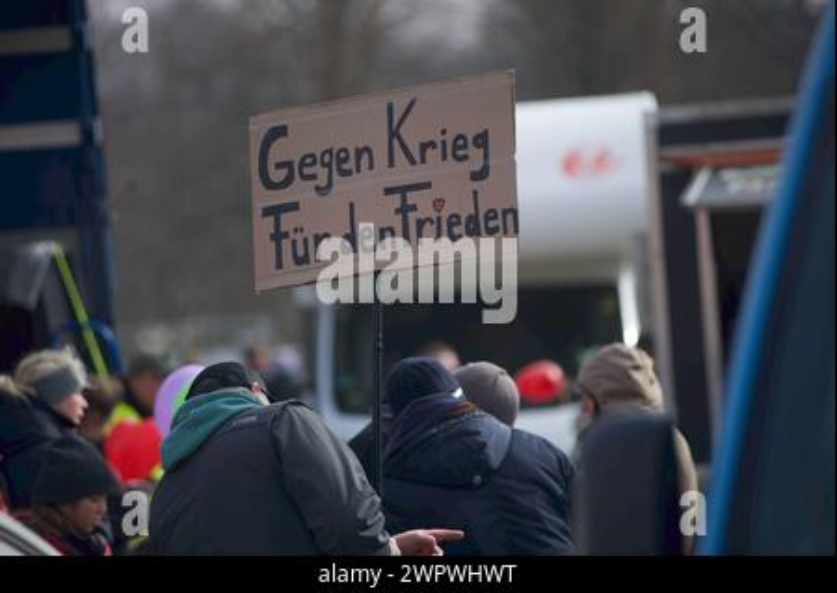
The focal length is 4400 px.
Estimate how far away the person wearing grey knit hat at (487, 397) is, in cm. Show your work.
Endpoints: (454, 371), (519, 410)
Real size ≈ 19.1 cm
Size in pixels = √((519 − 454)² + (410 − 371)²) = 76 px
Distance from the camera = focal length × real size / size in pixels = 4400 × 19.1 / 76 = 1105.8 cm
